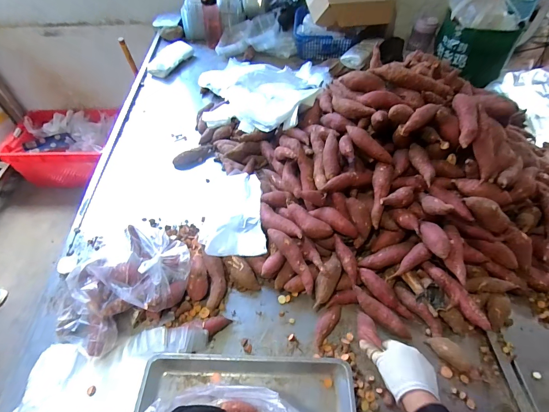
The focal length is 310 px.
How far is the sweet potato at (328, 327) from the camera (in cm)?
64.3
